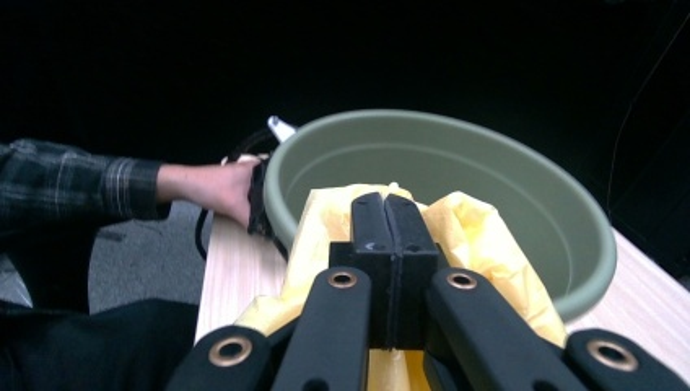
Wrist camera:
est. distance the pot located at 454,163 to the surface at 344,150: 4.1 inches
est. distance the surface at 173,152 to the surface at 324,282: 55.9 inches
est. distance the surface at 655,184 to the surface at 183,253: 72.4 inches
